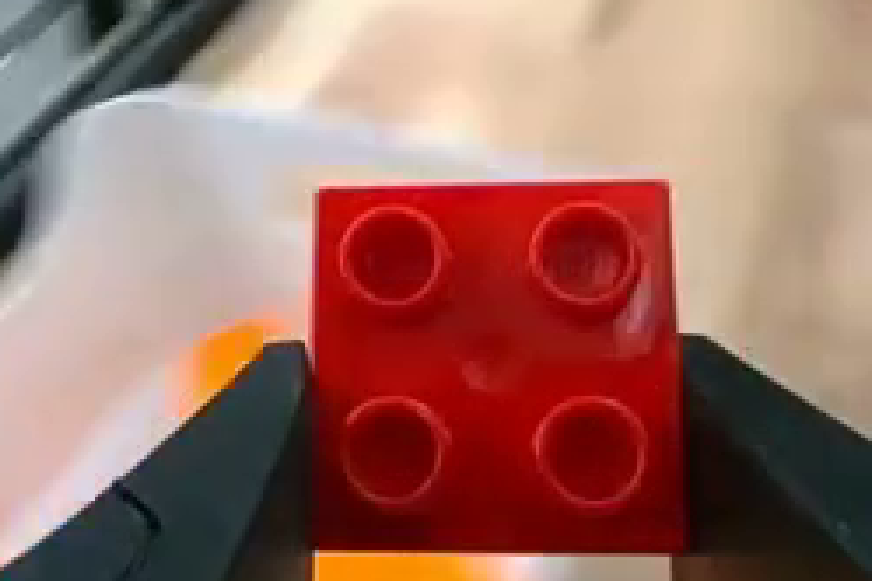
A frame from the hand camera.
[INFO] the small red plastic block camera depth: 3.7 inches
[INFO] the small red plastic block width, estimated: 1.2 inches
